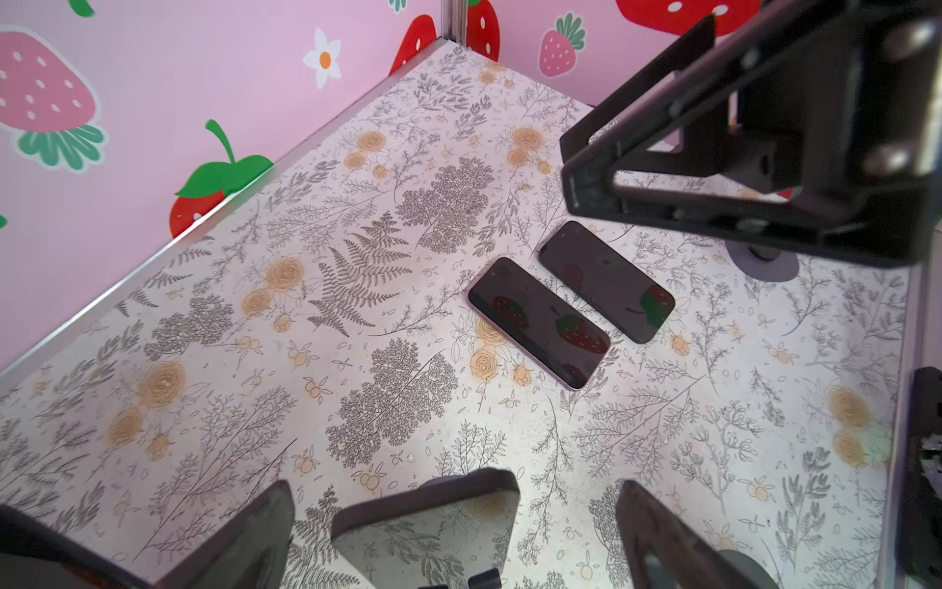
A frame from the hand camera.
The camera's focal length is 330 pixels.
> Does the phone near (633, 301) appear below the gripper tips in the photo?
No.
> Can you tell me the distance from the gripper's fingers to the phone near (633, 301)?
Distance is 31.4 cm.
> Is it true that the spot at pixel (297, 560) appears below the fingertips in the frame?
Yes.
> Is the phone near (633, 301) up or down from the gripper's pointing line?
Move the gripper down.
